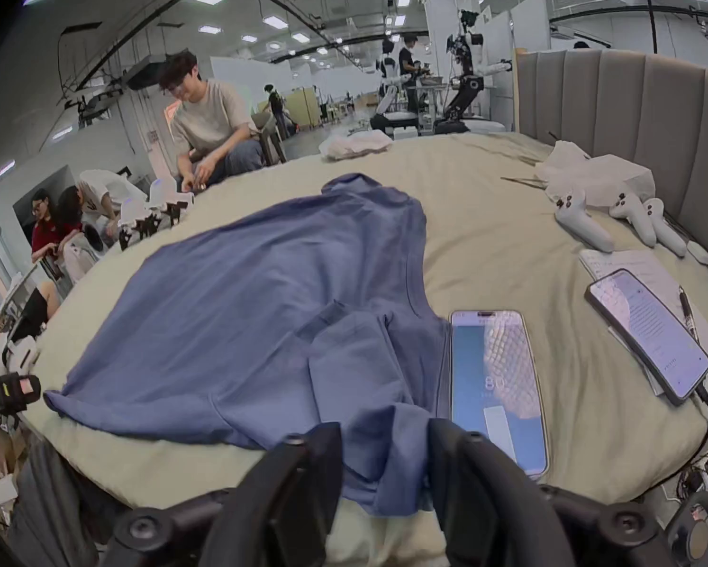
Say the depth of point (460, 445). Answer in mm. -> 75 millimeters
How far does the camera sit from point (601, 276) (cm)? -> 23 centimeters
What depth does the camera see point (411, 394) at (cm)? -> 18 centimeters
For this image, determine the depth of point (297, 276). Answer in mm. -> 341 millimeters
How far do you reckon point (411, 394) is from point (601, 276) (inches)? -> 11 inches
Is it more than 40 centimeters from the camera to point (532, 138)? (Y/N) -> Y
